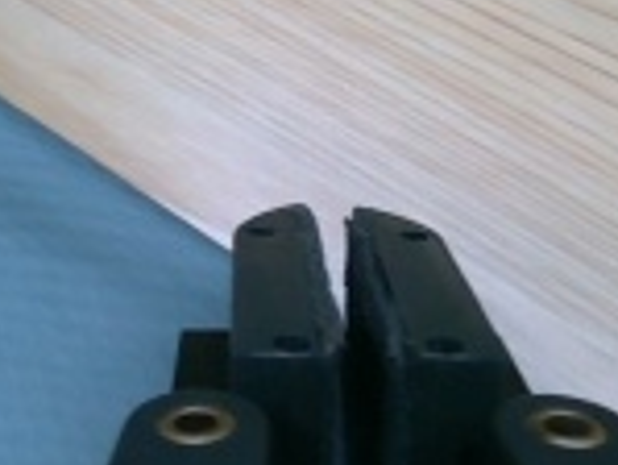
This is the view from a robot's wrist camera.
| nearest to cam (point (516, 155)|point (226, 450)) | point (226, 450) |
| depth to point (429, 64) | 14.0 cm |
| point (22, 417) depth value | 10.9 cm |
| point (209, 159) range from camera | 13.1 cm |
